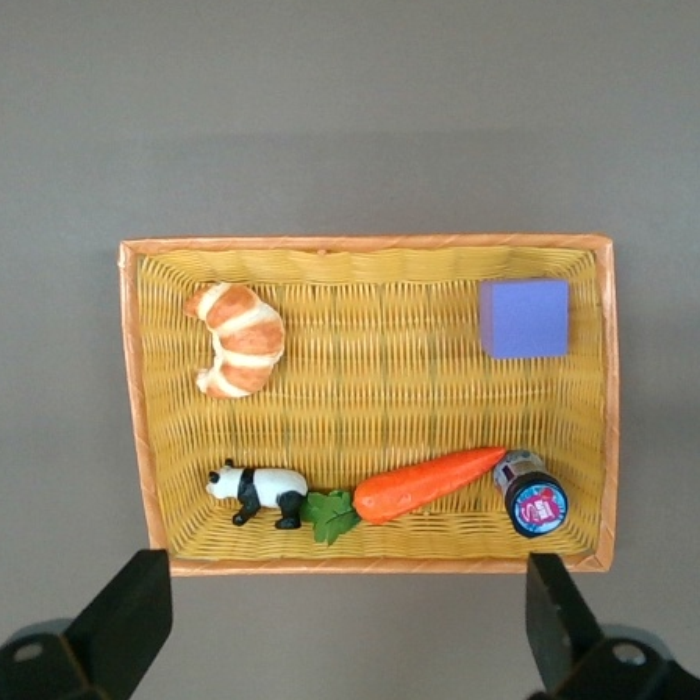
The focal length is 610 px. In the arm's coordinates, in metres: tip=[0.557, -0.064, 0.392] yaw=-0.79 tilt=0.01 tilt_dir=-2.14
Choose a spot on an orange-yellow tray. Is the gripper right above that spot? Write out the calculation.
Orange-yellow tray: pixel (382, 371)
Spot straight below the gripper: (374, 384)
Offset right in the picture ≈ 0.007 m
Offset up in the picture ≈ 0.013 m
Picture right, in the arm's axes = (cos(yaw), sin(yaw)) = (cos(-0.79), sin(-0.79)) = (0.704, -0.710)
Picture up, in the arm's axes = (-sin(yaw), cos(yaw)) = (0.710, 0.704)
Move = offset right · picture right + offset up · picture up = 0.007 · (0.704, -0.710) + 0.013 · (0.710, 0.704) = (0.014, 0.004) m
Goal = tip + move = (0.557, -0.064) + (0.014, 0.004) = (0.571, -0.060) m
Distance to move = √(0.014² + 0.004²) = 0.015 m
Lined up (within 0.02 m)? 0.015 < 0.02, so yes
